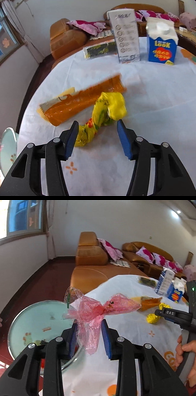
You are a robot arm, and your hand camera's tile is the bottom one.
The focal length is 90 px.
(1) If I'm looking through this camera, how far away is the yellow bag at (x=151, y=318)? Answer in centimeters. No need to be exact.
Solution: 24
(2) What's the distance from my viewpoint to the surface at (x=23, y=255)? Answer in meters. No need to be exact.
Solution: 1.04
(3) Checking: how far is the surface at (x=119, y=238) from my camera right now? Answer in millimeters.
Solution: 2216
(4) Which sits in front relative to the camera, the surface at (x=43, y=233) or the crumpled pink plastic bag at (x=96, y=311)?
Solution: crumpled pink plastic bag at (x=96, y=311)
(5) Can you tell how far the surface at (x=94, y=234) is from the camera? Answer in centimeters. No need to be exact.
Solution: 132
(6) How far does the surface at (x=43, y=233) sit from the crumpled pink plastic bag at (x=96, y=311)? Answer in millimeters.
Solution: 2375
